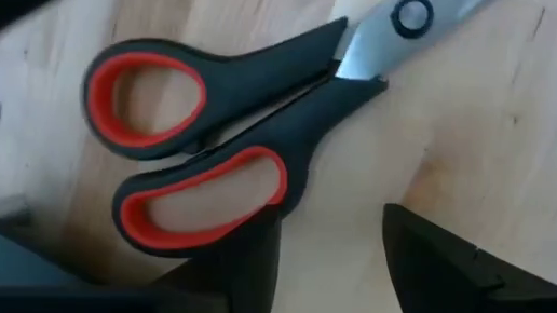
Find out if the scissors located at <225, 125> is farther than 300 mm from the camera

nope

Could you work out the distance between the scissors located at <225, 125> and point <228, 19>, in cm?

3.3 cm

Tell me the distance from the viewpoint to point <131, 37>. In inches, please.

4.8 in

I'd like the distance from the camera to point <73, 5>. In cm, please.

12.6 cm

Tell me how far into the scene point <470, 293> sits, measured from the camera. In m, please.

0.058 m

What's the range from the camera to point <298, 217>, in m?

0.116 m

